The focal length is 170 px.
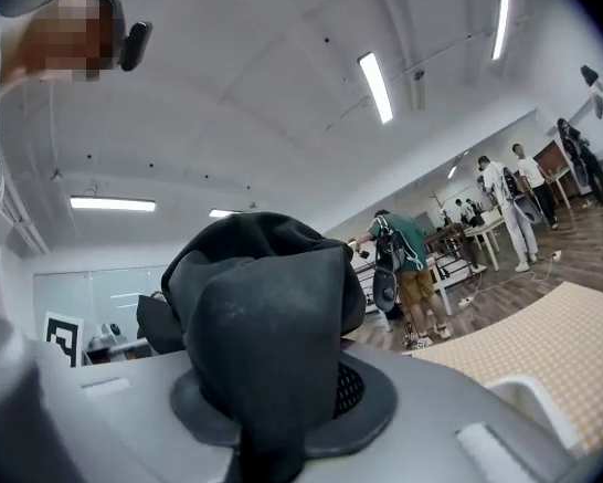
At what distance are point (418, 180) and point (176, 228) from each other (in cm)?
512.6

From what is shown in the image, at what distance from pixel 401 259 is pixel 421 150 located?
8.494 feet

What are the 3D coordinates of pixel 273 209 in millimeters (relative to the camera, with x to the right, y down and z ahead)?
(-814, -939, 4773)

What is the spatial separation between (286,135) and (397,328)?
3.642m

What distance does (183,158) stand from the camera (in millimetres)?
2233

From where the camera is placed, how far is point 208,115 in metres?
1.842

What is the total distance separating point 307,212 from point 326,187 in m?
0.773

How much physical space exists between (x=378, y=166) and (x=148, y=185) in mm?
4424

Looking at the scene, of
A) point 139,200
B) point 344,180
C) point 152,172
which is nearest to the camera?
point 139,200

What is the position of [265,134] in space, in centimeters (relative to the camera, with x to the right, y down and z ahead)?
(-59.3, -186.4, 257.7)

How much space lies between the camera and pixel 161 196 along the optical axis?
2.573m

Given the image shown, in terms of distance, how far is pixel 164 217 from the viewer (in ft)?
9.782

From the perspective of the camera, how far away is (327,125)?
283.7cm

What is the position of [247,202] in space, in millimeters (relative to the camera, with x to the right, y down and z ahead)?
(-1378, -1012, 4134)

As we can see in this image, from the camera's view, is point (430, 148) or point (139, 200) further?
point (430, 148)

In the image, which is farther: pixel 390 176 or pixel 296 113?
pixel 390 176

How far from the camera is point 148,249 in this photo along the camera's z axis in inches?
98.64

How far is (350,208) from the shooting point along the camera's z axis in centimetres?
353.5

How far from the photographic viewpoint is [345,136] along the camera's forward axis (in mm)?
3222

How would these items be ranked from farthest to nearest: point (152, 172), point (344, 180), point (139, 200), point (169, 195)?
point (344, 180)
point (169, 195)
point (152, 172)
point (139, 200)

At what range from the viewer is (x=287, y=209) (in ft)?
14.874

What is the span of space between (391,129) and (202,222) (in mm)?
4760

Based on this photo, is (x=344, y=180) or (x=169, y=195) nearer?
(x=169, y=195)
